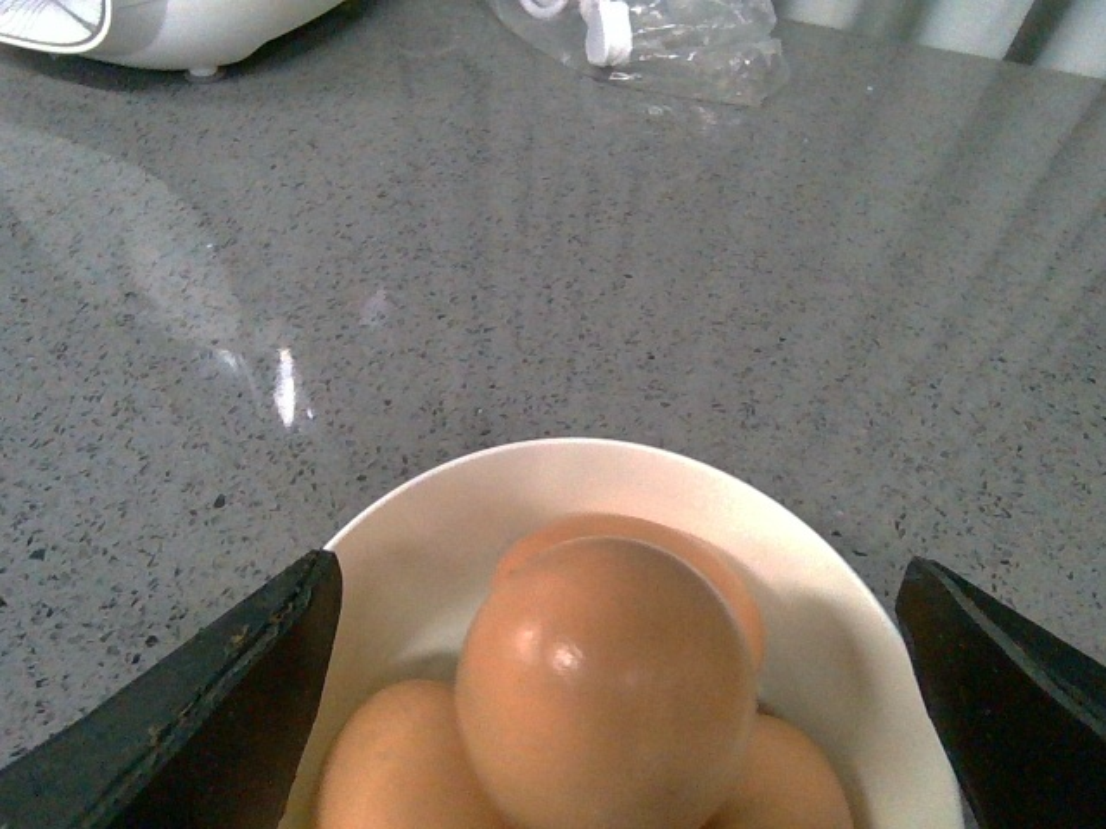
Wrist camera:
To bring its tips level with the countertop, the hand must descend 7 cm.
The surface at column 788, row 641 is 3 cm above the countertop.
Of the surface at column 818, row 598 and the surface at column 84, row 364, the surface at column 818, row 598 is higher.
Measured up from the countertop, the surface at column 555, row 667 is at 8 cm.
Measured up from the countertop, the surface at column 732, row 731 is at 7 cm.
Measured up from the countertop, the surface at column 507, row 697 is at 7 cm.
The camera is 16 cm above the countertop.
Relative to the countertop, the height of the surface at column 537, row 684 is 8 cm.
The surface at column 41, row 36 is 3 cm above the countertop.
